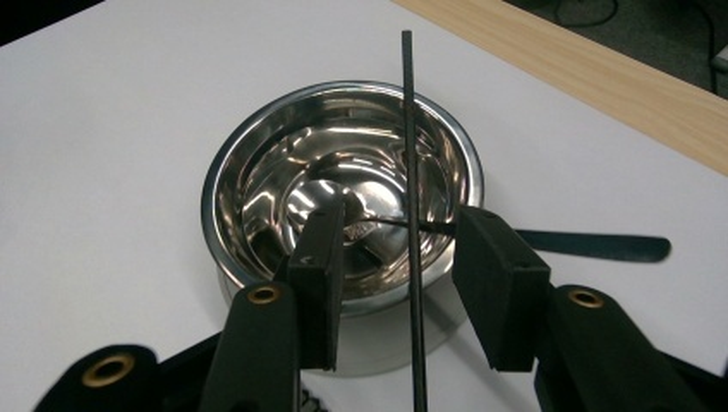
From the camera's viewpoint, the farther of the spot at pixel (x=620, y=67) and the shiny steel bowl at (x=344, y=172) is the spot at pixel (x=620, y=67).
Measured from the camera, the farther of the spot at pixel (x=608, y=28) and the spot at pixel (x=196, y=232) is the spot at pixel (x=608, y=28).
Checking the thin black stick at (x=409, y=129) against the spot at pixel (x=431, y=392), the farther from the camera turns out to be the thin black stick at (x=409, y=129).
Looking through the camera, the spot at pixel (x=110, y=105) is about 29.9 cm away.
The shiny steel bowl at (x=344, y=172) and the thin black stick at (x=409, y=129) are 5.0 cm apart.
